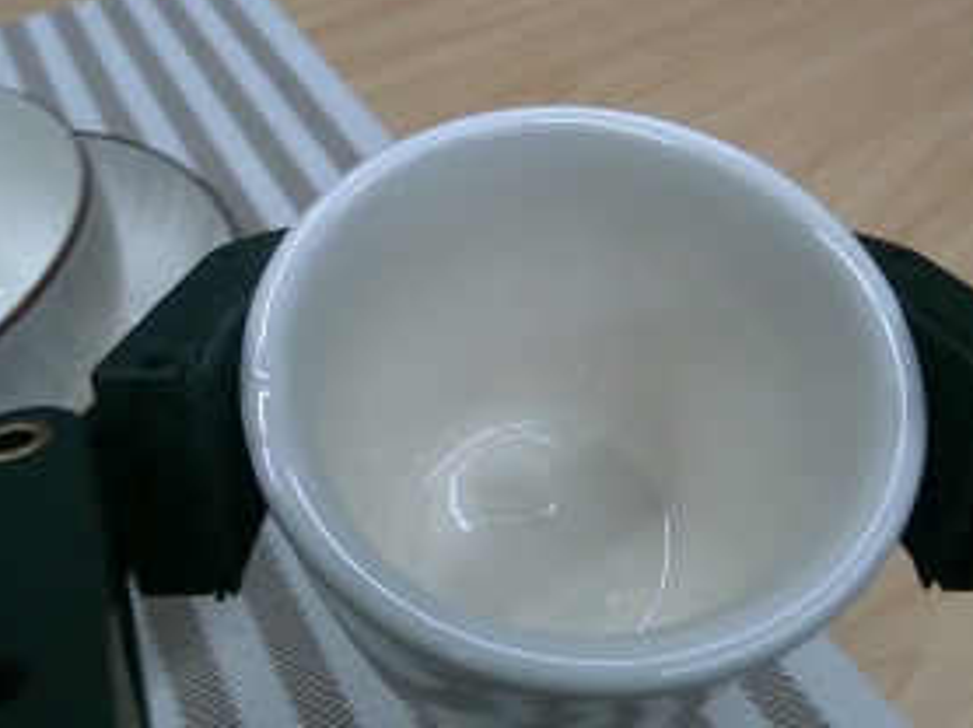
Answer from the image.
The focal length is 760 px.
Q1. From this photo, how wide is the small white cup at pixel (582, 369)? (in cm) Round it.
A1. Approximately 7 centimeters

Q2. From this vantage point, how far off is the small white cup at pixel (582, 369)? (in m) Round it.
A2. Approximately 0.12 meters

